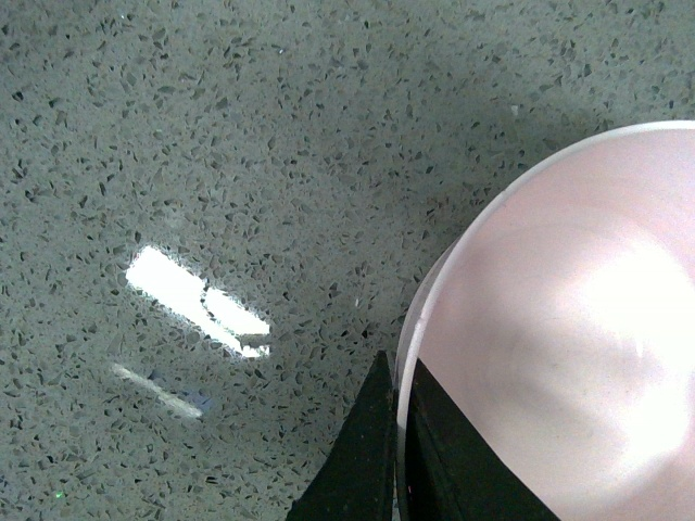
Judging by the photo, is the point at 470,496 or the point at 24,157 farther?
the point at 24,157

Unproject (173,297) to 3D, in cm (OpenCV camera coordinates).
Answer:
(-5.0, 0.9, 12.3)

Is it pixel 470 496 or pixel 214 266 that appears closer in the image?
pixel 470 496

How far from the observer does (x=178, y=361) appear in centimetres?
12.4

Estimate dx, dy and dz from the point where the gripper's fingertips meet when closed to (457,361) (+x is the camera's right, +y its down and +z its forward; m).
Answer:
(0.024, 0.005, 0.025)

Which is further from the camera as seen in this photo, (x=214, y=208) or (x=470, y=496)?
(x=214, y=208)

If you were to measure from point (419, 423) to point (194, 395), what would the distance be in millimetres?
76

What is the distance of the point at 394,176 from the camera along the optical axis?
0.13 m

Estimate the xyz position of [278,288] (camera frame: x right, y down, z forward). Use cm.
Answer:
(-2.0, 0.6, 12.5)

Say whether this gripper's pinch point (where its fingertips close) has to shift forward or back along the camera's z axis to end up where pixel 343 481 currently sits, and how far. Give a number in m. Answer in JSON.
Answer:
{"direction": "back", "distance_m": 0.038}

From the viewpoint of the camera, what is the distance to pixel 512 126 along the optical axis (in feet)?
0.42

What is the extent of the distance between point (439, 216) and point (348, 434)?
7.5cm

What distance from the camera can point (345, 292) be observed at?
0.414 feet

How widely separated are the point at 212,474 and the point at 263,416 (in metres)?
0.02

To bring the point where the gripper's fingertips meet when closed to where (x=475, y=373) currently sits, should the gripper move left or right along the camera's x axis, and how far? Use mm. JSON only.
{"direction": "right", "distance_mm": 30}

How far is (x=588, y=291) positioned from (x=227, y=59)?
12.4cm

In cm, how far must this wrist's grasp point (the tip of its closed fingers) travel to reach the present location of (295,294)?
3.7

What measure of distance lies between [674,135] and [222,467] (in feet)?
0.46

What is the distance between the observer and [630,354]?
13.2cm

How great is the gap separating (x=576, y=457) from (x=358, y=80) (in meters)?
0.13

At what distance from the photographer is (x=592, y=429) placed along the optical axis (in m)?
0.13

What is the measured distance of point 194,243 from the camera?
0.12 m

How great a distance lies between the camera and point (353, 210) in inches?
4.93

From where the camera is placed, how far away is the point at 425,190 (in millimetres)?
127

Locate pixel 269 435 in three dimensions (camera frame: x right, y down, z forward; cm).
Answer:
(-2.3, 5.0, 12.7)
